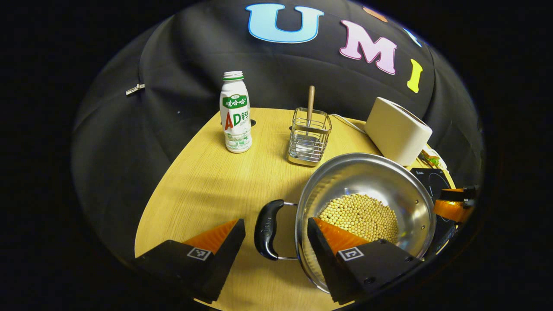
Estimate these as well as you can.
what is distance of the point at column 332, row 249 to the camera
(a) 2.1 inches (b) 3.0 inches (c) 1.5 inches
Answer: b
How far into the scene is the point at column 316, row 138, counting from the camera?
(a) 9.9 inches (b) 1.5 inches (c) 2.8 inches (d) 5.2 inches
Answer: a
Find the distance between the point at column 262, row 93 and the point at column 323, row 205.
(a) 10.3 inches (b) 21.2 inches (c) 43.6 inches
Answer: b
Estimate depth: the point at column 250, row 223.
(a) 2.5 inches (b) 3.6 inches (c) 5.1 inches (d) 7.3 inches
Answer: d
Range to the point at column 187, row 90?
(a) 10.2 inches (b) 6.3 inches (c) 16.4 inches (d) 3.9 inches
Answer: c
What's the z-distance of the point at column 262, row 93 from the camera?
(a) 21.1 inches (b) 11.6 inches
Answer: a
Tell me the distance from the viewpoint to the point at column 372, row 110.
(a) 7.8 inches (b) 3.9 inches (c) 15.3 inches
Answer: c
